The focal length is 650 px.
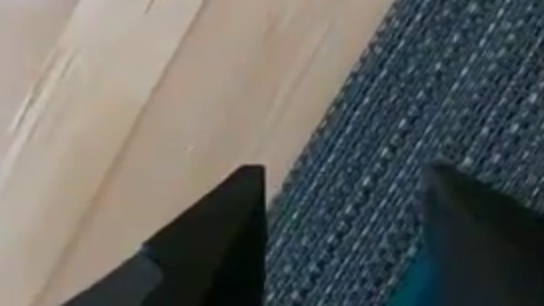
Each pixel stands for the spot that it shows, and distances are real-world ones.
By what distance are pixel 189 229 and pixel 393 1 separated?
14.6 cm

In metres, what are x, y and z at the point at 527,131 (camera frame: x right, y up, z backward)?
(0.076, 0.007, -0.192)

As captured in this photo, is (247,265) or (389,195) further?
(389,195)

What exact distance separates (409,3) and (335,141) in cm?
5.0

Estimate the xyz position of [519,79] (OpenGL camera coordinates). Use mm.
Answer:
(75, 22, -193)

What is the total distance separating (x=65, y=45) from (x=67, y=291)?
90 mm

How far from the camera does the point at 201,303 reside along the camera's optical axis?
0.064 m

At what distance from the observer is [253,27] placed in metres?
0.220

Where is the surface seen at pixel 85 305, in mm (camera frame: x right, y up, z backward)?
(-18, -14, -65)

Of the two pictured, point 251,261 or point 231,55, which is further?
point 231,55

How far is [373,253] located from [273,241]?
0.033 metres

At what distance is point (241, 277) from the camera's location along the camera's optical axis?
0.265ft

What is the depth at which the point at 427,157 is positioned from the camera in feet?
0.658

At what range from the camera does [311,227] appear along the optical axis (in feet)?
0.693

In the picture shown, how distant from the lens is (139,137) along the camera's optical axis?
0.232m

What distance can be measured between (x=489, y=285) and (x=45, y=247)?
195mm

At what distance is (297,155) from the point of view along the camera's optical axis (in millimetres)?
214

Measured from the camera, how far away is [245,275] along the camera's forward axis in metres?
0.084

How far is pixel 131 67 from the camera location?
23.5 cm

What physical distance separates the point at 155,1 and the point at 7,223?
0.100 m

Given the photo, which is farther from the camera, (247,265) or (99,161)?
(99,161)
